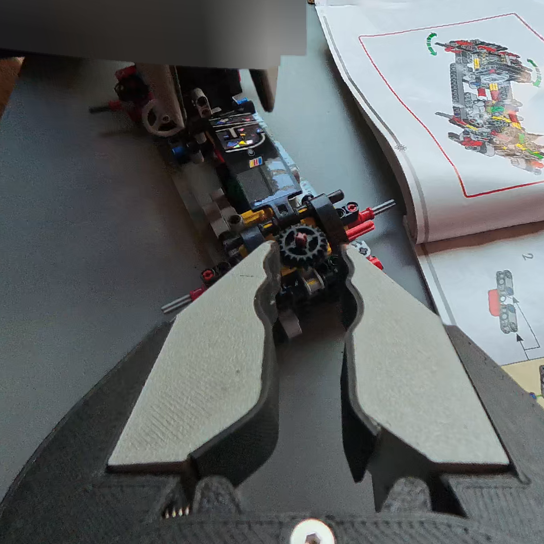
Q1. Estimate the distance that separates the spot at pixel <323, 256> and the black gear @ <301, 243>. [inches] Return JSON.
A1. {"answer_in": 0.4}

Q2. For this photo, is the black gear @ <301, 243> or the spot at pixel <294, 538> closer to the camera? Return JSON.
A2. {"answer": "spot at pixel <294, 538>"}

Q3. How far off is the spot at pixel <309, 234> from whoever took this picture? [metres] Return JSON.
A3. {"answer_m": 0.155}

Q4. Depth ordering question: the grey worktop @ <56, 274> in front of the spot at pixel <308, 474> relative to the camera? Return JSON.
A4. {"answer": false}

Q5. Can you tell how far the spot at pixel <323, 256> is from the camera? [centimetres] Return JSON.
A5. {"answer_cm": 15.1}

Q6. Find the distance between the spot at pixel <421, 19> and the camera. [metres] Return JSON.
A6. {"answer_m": 0.297}

